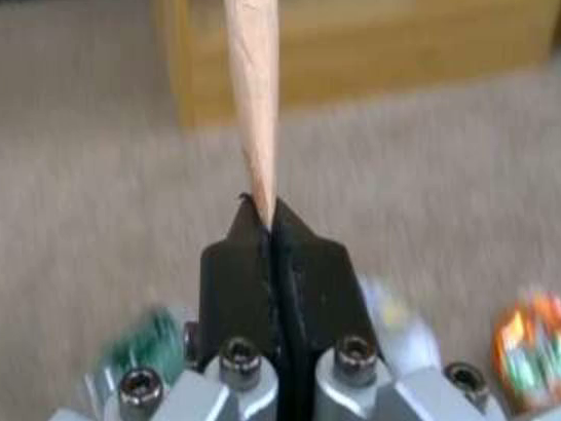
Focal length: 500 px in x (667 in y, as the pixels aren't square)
How far away from the viewer does the surface at (x=23, y=187) sit? Round it. Answer: 0.60m
The surface at (x=424, y=271) — depth? Round it. Answer: 0.51m
Please report the distance between the lens and the surface at (x=481, y=136). Round it. Answer: 0.69m
Which object has the greater depth, the surface at (x=410, y=245) or the surface at (x=521, y=145)? Answer: the surface at (x=521, y=145)
What's the distance from my viewpoint to the surface at (x=77, y=237)? Round it. Answer: 0.53m
Compute the depth of the surface at (x=287, y=171) in camera coordinates. Round it. Answer: 0.62m
need distance the surface at (x=481, y=136) to the surface at (x=287, y=171)
Round it. Answer: 0.27m
Estimate how far the surface at (x=23, y=187) lies from the surface at (x=521, y=145) in the physical scene. Round it. Answer: 0.64m
